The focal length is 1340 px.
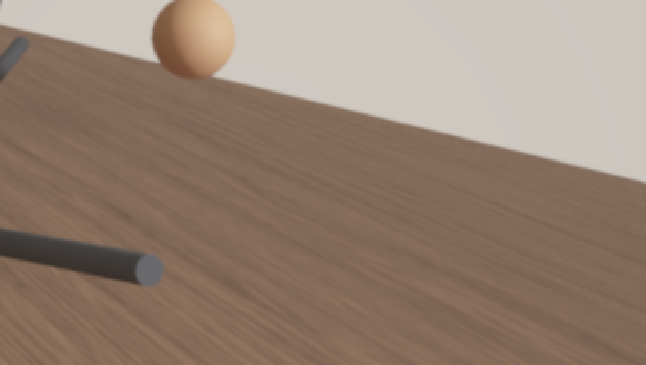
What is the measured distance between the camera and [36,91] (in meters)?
2.88

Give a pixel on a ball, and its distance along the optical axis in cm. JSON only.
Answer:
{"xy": [194, 37], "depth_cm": 51.9}

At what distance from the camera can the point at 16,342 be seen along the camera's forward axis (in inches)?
39.90

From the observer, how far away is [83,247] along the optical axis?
41.5 centimetres

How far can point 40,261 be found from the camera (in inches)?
17.08

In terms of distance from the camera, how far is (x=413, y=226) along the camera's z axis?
95.75 inches

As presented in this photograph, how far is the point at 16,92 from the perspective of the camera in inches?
107.98
